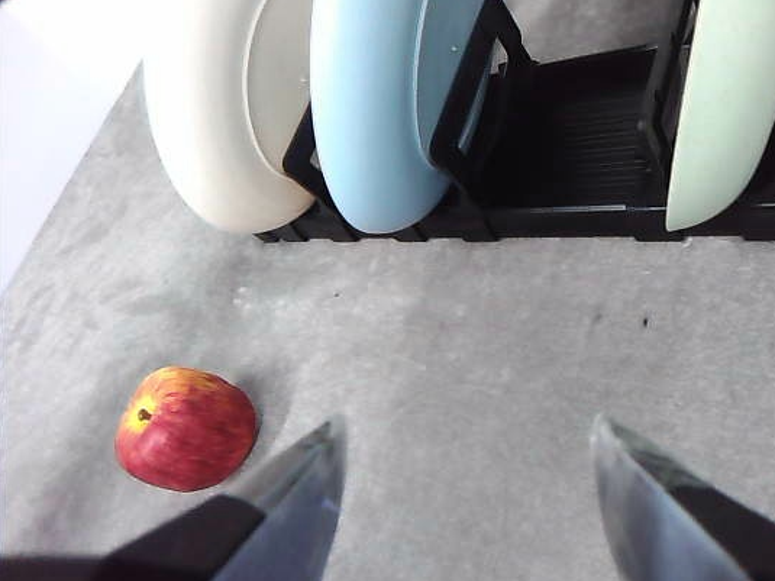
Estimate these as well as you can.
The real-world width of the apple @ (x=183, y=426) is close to 7.4 centimeters.
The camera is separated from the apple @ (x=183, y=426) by 36.9 centimeters.
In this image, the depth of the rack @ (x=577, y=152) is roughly 37.0 centimeters.
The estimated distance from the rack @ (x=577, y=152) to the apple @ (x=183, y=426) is 27.0 centimeters.
